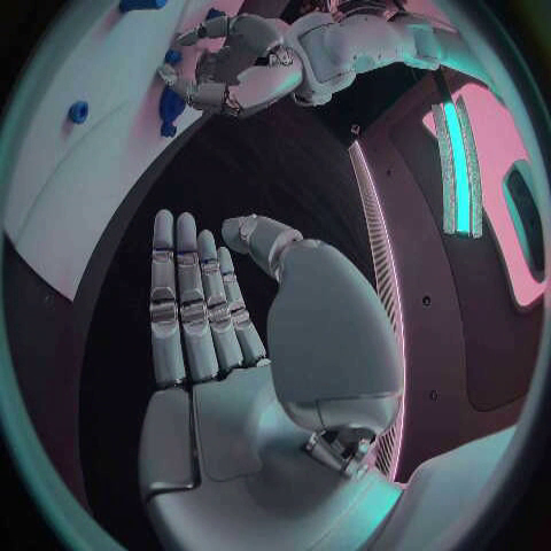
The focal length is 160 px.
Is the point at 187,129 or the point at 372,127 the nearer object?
the point at 187,129

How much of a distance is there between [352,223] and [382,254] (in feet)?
1.619

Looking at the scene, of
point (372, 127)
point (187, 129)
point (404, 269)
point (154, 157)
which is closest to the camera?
point (154, 157)

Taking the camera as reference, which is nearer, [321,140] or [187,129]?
[187,129]

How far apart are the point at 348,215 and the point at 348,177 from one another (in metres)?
0.746

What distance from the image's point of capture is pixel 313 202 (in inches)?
48.54

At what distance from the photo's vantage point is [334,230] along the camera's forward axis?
1.319 m

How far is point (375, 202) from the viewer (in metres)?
1.793

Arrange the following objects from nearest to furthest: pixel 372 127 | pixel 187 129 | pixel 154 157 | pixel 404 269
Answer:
pixel 154 157 → pixel 187 129 → pixel 404 269 → pixel 372 127

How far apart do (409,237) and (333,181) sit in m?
0.995

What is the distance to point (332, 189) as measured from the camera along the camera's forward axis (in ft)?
4.938

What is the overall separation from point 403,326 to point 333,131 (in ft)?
9.071

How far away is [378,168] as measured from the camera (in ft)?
5.842

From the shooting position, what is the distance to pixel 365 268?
1515 mm

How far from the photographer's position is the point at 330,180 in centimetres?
153.5

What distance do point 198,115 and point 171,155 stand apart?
0.335ft

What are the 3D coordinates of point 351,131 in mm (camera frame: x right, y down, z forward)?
(1459, -2093, 2156)

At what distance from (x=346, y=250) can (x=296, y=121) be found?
4.556ft

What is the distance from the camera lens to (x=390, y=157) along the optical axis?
61.26 inches

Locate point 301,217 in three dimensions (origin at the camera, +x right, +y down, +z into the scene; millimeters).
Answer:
(213, -331, 1087)

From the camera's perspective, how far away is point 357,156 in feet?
7.292

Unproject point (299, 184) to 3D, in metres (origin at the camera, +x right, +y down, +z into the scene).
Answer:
(0.222, -0.593, 1.183)

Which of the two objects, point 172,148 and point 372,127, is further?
point 372,127
